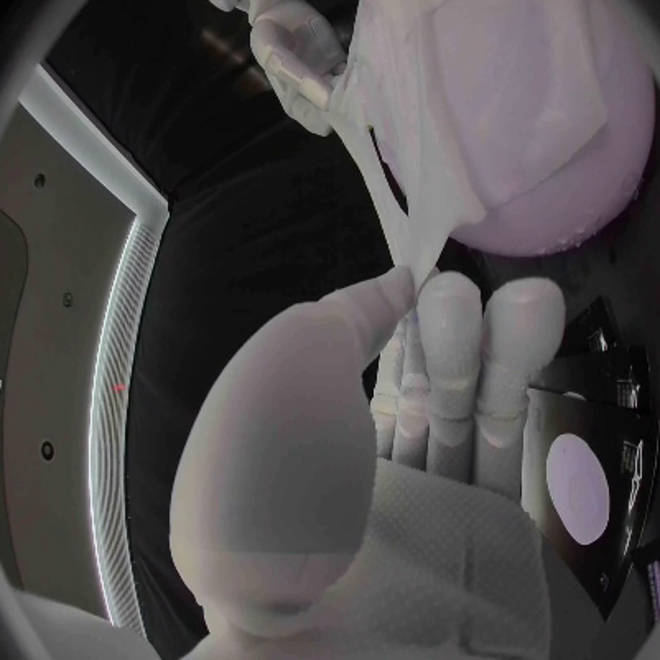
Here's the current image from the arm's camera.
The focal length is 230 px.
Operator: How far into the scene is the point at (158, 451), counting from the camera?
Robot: 0.777 m.
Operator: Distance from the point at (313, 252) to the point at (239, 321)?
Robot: Somewhere around 0.317 m.
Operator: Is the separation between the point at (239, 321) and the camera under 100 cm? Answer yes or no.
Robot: Yes.
